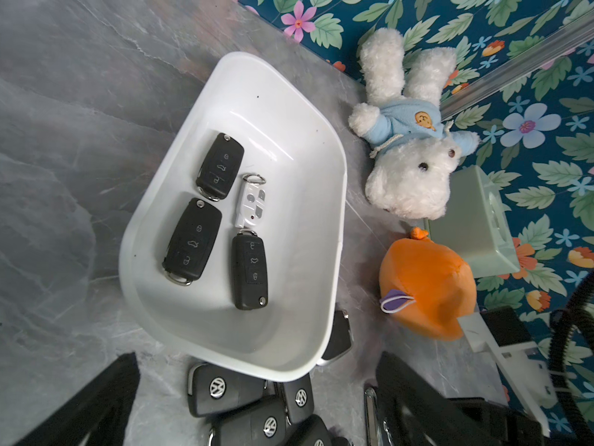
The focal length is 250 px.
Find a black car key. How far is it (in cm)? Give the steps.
Position in the image: (218, 169)
Edge pixels: (203, 160), (236, 175)
Span in pixels = √((236 - 203)² + (175 - 160)²) = 36 px
Actual span ≈ 3.4 cm
Distance = focal length · actual span / span in pixels = 250 · 3.4 / 36 = 23.6 cm
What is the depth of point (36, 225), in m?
0.165
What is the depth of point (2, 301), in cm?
14.7
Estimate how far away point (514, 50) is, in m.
0.546
